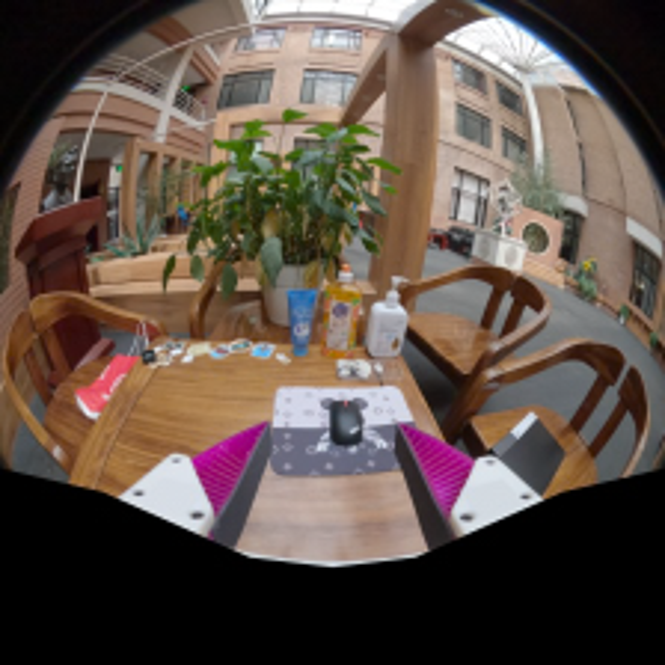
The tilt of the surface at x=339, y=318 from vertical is 1 degree.
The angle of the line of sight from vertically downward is 61 degrees.
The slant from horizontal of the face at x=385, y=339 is 88 degrees.
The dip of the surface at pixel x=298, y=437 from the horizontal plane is 1 degree.
